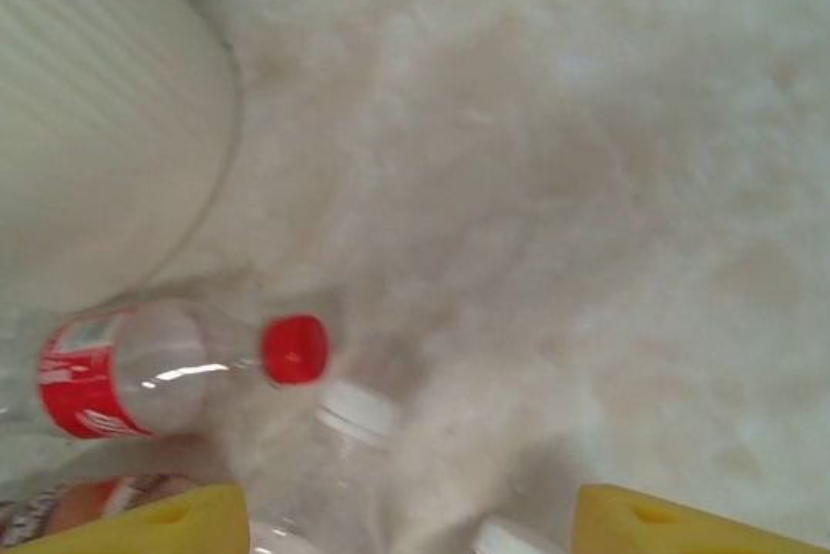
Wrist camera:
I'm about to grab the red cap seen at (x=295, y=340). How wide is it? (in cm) 2.8 centimetres wide.
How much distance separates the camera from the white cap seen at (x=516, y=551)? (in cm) About 19.1 centimetres from the camera.
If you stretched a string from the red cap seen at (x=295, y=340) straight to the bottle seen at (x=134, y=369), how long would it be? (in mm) My estimate is 73 millimetres.
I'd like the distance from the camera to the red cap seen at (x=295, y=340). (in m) Roughly 0.250 metres.
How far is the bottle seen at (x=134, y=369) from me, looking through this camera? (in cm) Estimated at 26.1 centimetres.
